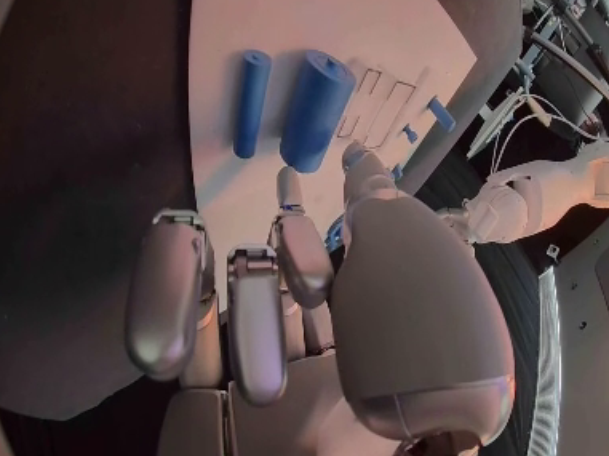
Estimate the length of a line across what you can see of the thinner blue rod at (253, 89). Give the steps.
Actual size ≈ 4.9 cm
Edge pixels: (245, 158), (258, 51)
Size in the image = √((258 − 245)² + (158 − 51)²) = 108 px
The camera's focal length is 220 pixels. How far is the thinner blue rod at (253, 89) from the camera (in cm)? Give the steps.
Distance = focal length × actual size / size in the image = 220 × 4.9 / 108 = 10.0 cm
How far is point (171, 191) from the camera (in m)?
0.114
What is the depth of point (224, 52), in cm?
8.2
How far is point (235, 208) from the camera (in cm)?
16.9
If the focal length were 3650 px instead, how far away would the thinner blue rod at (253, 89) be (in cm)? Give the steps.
Distance = focal length × actual size / size in the image = 3650 × 4.9 / 108 = 165.6 cm
